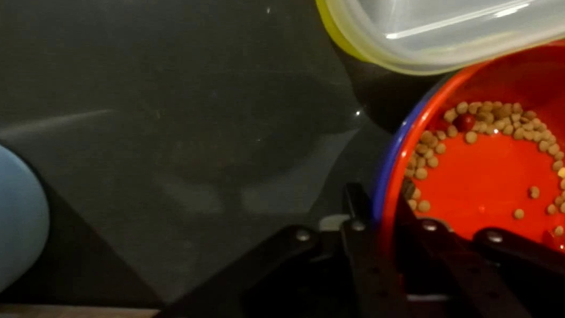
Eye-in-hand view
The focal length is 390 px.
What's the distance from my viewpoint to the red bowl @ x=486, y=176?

0.182 meters

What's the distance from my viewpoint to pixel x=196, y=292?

0.095 meters

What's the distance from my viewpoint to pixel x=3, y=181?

0.161 meters

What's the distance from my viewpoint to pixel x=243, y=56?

0.177 meters

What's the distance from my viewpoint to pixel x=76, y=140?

0.179 meters

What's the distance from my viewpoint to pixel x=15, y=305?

0.179 meters

